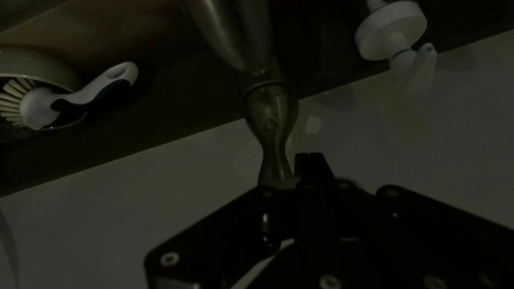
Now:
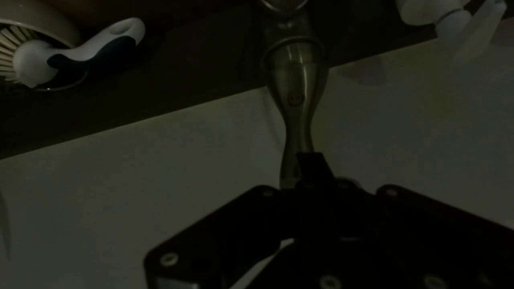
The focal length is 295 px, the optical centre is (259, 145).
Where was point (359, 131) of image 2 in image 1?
[336, 153]
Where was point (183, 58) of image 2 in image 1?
[174, 94]
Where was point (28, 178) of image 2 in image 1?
[34, 212]
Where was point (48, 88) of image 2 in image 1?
[51, 127]
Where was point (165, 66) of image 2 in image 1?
[157, 102]
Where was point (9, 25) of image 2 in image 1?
[16, 77]
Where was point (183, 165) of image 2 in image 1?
[178, 192]
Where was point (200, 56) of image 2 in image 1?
[190, 91]
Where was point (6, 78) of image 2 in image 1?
[13, 123]
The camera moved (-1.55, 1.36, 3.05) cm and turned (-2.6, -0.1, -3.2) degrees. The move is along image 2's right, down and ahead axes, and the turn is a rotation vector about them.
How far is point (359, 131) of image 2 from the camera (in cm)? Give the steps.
Match in image 1: (336, 153)
Lens distortion: small
Without the rotation = (336, 153) rotated by (2.6, 0.1, 3.2) degrees = (336, 144)
Shift in x = 336 - 359 = -23 px
Pixels from centre = 336 - 259 = 77 px
Depth = (focal length * move right - pixels from centre * move ahead) / shift = (295 * (-1.55) - 77 * 3.05) / (-23) = (-457.25 - 234.85) / (-23) = -692.1 / (-23) = 30.1 cm
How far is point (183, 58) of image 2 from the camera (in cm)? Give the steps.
Match in image 1: (174, 94)
Lens distortion: small
Without the rotation = (174, 94) rotated by (2.6, 0.1, 3.2) degrees = (177, 75)
Shift in y = 75 - 58 = 17 px
Pixels from centre = 75 - 145 = -70 px
Depth = (focal length * move down - pixels from centre * move ahead) / shift = (295 * 1.36 - (-70) * 3.05) / 17 = (401.2 - (-213.5)) / 17 = 614.7 / 17 = 36.2 cm
